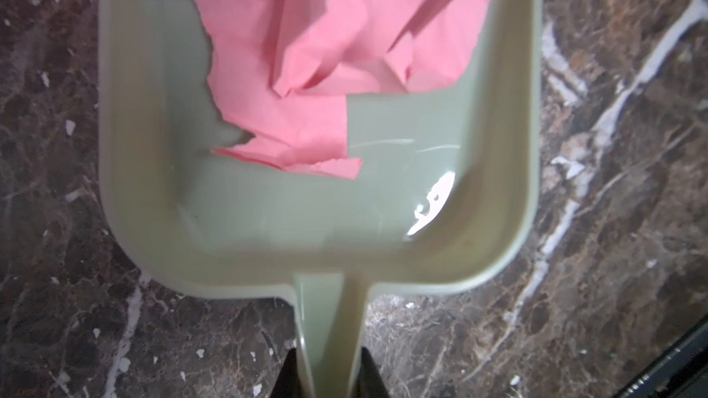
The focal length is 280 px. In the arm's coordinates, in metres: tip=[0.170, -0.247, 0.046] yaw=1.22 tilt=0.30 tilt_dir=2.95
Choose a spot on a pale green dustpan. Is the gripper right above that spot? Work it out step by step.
Pale green dustpan: pixel (283, 221)
Spot straight below the gripper: (326, 364)
Error right in the image: about -0.014 m
Error up in the image: about 0.045 m
Image right, in the arm's axes = (cos(yaw), sin(yaw)) = (cos(1.22), sin(1.22)) = (0.344, 0.939)
Image up, in the arm's axes = (-sin(yaw), cos(yaw)) = (-0.939, 0.344)
Move = error right * image right + error up * image up = -0.014 * (0.344, 0.939) + 0.045 * (-0.939, 0.344) = (-0.047, 0.002) m
Target = tip + move = (0.170, -0.247) + (-0.047, 0.002) = (0.123, -0.245) m
Distance to move = sqrt((-0.047)^2 + 0.002^2) = 0.047 m
Lined up (within 0.02 m)? 0.047 >= 0.02, so no
